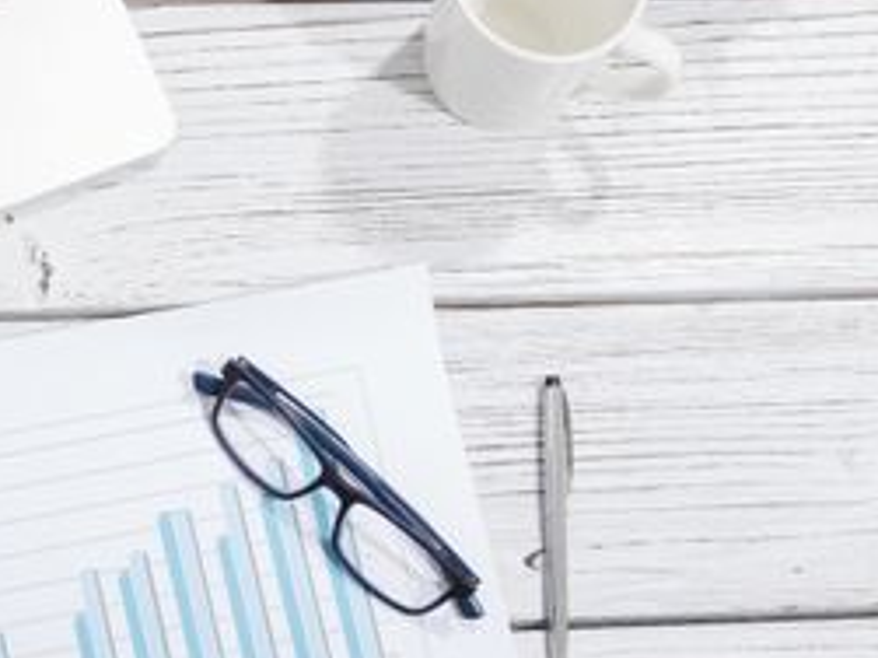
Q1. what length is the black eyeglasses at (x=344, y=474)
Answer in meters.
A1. 0.153 m

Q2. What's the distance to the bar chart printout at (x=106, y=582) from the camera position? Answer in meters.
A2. 1.100 m

